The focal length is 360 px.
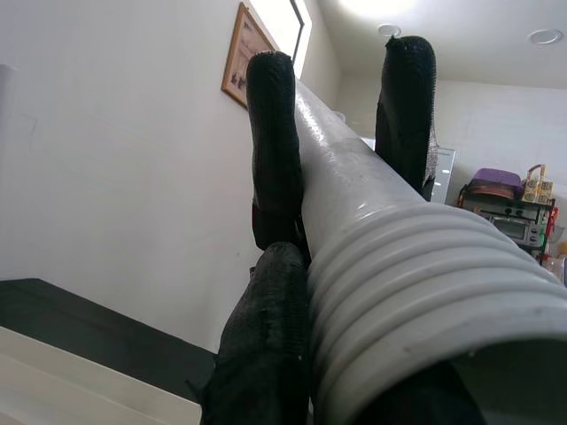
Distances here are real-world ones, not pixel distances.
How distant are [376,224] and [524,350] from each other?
0.128 feet

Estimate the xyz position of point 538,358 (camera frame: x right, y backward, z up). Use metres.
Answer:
(0.048, -0.070, -0.028)

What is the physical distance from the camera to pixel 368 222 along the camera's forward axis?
69 mm

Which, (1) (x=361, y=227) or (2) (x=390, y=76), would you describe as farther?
(2) (x=390, y=76)

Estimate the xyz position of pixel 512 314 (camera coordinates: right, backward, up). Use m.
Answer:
(0.038, -0.062, -0.017)

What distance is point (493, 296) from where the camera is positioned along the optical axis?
0.07 meters

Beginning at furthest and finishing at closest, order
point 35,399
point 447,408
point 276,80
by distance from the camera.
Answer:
point 35,399
point 276,80
point 447,408

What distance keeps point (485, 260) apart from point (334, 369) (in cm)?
3.7

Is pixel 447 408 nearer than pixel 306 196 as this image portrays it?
Yes

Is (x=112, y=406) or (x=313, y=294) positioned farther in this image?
(x=112, y=406)

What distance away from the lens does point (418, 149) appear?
10.9 cm

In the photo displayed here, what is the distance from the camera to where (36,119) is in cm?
73.9

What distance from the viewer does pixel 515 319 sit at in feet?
0.20

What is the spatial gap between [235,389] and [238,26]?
1425mm

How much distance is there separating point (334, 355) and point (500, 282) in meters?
0.03

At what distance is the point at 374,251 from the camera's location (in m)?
0.07

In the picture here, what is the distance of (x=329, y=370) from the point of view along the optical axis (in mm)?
67

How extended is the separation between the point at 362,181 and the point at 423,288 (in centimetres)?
3.5

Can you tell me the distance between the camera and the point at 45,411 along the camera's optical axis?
1.173 feet

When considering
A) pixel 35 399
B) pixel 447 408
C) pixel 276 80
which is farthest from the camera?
pixel 35 399

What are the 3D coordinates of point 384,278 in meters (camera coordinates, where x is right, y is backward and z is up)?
(0.018, -0.068, -0.012)

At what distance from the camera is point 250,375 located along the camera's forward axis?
6.1cm

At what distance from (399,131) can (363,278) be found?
0.194 feet
